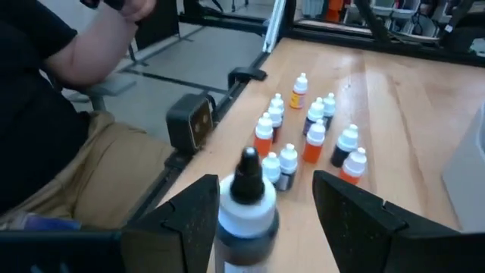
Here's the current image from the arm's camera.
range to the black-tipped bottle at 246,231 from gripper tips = 0.9 in
